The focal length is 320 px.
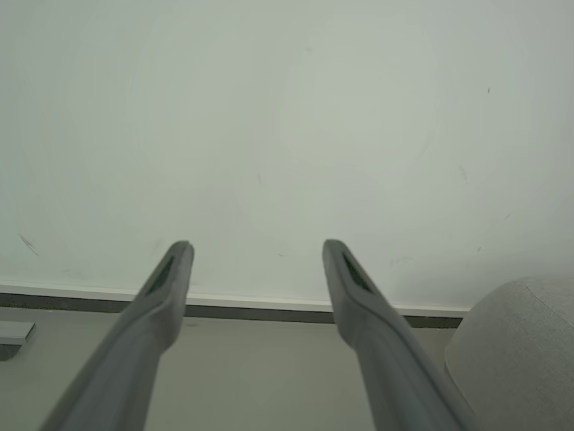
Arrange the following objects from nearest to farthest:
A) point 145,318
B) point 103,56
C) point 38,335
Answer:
point 145,318
point 103,56
point 38,335

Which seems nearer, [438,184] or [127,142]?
[127,142]

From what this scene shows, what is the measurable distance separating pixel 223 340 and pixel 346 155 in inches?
19.50

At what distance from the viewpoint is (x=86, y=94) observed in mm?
522

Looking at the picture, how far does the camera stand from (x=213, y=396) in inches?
23.76

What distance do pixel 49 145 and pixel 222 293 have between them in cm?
47.5

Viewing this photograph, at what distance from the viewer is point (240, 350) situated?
0.717 meters

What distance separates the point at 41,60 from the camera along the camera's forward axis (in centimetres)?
48.6

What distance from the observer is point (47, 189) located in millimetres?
577

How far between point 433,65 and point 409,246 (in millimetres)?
386

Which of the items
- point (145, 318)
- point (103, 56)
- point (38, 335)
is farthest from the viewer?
point (38, 335)

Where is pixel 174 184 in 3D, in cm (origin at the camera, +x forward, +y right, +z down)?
(61.8, -22.2, -6.1)

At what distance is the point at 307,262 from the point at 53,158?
0.566 m

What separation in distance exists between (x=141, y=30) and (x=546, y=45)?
2.367 ft

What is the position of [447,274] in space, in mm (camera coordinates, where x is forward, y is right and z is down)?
(845, 402, 149)

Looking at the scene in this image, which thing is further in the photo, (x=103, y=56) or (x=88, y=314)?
(x=88, y=314)

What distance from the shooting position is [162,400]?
0.572 metres

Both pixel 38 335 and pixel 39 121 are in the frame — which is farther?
pixel 38 335

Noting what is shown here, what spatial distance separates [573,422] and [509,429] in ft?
0.342

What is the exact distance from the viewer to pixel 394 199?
2.358 ft

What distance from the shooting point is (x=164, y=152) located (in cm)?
58.9

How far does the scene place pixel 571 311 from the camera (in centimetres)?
50.1

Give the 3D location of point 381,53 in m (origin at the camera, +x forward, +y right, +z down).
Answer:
(0.582, 0.164, -0.283)
